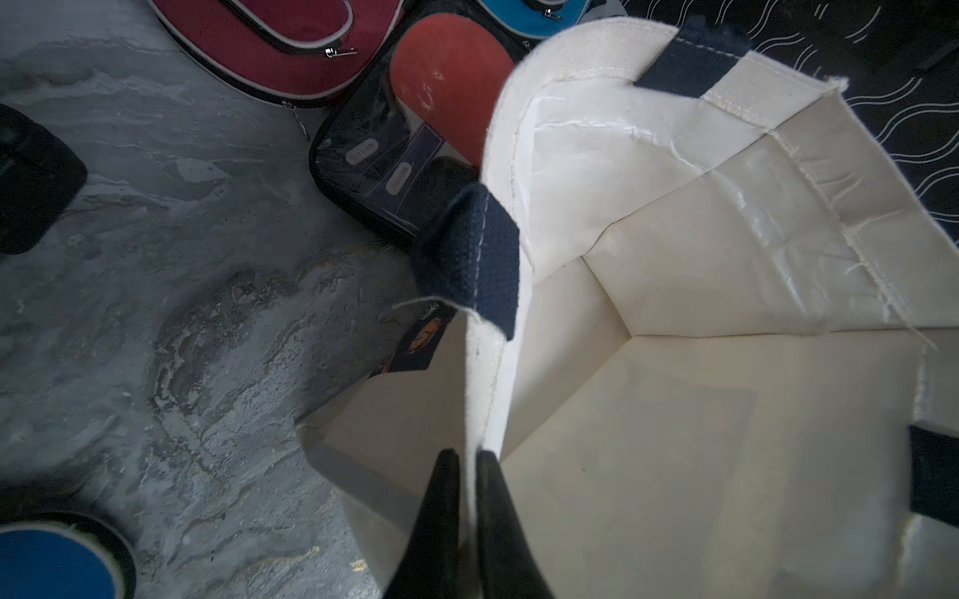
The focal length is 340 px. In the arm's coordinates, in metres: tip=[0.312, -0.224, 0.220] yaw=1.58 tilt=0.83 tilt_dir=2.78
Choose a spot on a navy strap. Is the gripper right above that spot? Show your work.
Navy strap: pixel (701, 55)
Where the gripper would land: (381, 421)
Gap right in the picture ≈ 0.090 m
Gap up in the picture ≈ 0.148 m
Picture right, in the arm's axes = (cos(yaw), sin(yaw)) = (cos(1.58), sin(1.58)) = (-0.009, 1.000)
Picture up, in the arm's axes = (-sin(yaw), cos(yaw)) = (-1.000, -0.009)
Move = gap right × picture right + gap up × picture up = 0.090 × (-0.009, 1.000) + 0.148 × (-1.000, -0.009) = (-0.149, 0.089) m
Goal = tip + move = (0.312, -0.224) + (-0.149, 0.089) = (0.163, -0.135) m
Distance to move = √((-0.149)² + 0.089²) = 0.174 m
Lined up (within 0.02 m)? 0.174 ≥ 0.02, so no
